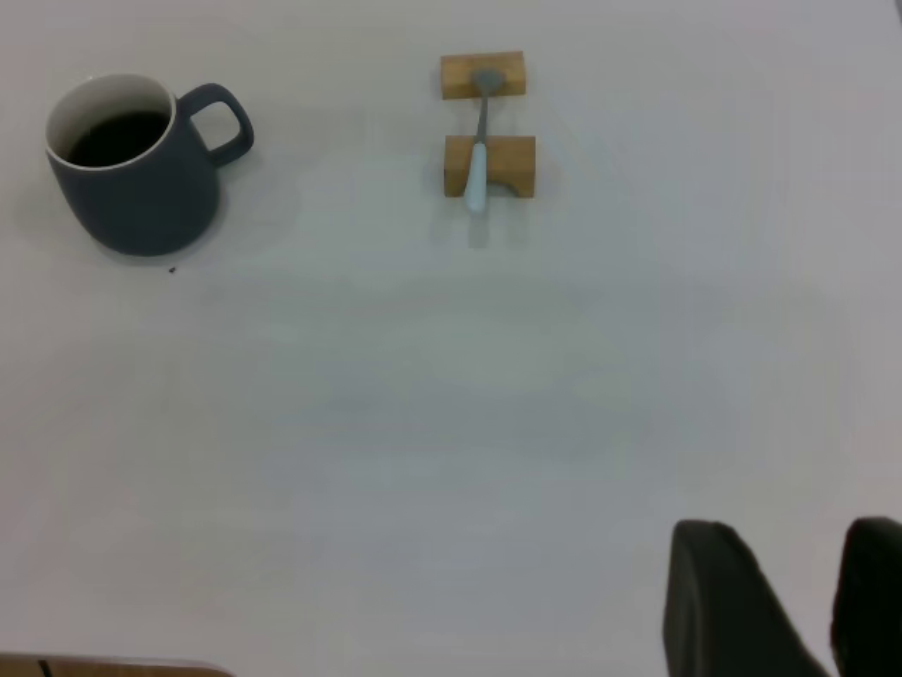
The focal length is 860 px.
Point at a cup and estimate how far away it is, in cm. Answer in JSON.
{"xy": [133, 184], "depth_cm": 51.4}
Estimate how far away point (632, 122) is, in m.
0.614
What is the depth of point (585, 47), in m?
0.649
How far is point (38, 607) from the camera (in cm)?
46.2
